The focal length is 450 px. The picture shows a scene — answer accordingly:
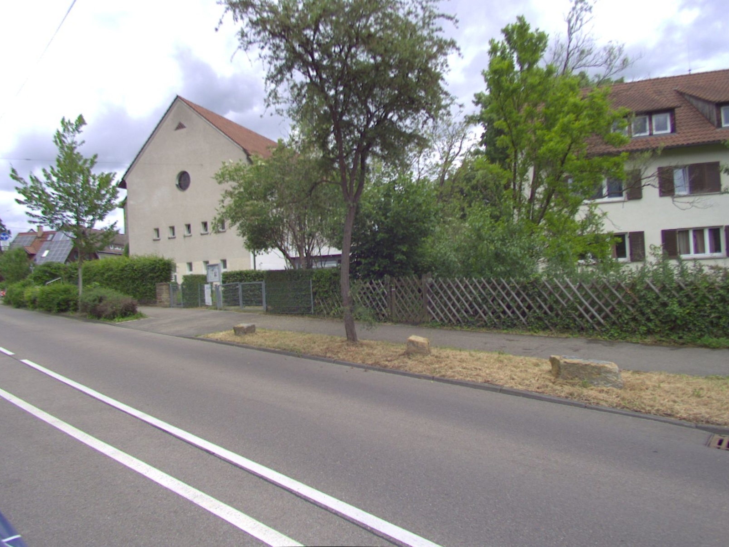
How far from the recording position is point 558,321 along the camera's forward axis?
31.6 feet

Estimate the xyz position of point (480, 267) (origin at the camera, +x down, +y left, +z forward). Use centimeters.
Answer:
(-14, -276, 1113)

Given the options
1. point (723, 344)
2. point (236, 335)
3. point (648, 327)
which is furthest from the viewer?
point (236, 335)

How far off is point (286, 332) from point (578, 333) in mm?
6718

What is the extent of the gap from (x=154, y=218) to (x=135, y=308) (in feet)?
69.7

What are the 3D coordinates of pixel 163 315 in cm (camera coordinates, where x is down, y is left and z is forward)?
(159, 788, 1737)

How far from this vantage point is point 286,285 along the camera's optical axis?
1518cm

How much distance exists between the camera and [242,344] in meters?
10.0

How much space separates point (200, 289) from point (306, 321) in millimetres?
7266

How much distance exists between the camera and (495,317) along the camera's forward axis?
10.5m

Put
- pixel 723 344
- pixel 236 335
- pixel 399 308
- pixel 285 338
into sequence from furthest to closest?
1. pixel 399 308
2. pixel 236 335
3. pixel 285 338
4. pixel 723 344

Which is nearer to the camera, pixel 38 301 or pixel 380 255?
pixel 380 255

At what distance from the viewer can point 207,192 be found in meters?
33.1

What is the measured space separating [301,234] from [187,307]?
923 centimetres

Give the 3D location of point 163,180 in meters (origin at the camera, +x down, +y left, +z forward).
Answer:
(-7.10, 15.76, 34.72)

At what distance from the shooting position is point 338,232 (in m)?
15.0

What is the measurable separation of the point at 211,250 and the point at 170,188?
634 centimetres

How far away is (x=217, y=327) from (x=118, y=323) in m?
4.74

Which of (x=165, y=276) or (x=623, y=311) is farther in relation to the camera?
(x=165, y=276)

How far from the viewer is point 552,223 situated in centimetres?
1459

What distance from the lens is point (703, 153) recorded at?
72.2 feet

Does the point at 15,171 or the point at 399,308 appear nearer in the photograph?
the point at 399,308

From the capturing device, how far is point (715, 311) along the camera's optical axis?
8032 millimetres
